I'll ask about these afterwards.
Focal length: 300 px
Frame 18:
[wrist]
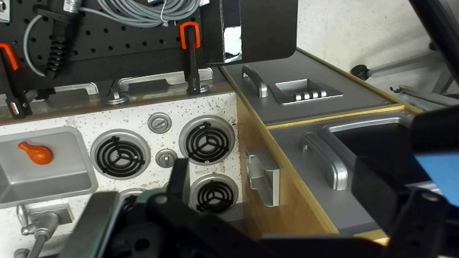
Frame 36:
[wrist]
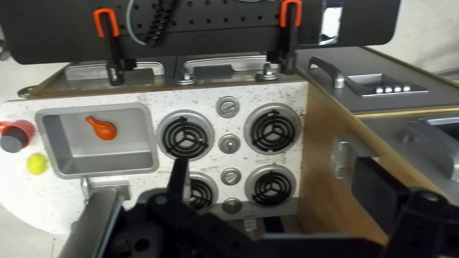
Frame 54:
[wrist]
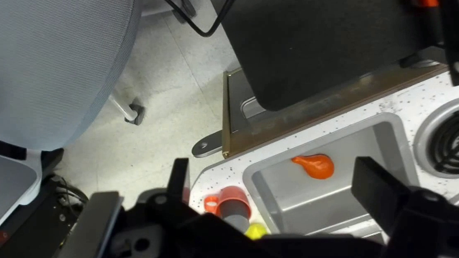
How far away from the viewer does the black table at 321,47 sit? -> 10.6 inches
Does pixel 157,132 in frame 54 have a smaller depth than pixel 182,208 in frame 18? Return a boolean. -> False
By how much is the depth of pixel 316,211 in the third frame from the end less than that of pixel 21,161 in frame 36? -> 13.6 inches
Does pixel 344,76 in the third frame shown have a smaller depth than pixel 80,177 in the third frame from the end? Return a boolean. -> True
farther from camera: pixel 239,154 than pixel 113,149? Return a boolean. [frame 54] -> False
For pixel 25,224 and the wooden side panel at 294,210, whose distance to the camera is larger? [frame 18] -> Pixel 25,224
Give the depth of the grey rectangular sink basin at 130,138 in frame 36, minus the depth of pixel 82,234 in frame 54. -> 26.7 inches
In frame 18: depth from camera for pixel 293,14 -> 19.2 inches
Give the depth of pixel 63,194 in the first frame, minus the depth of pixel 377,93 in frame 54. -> 9.5 inches
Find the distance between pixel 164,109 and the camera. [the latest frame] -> 41.7 inches
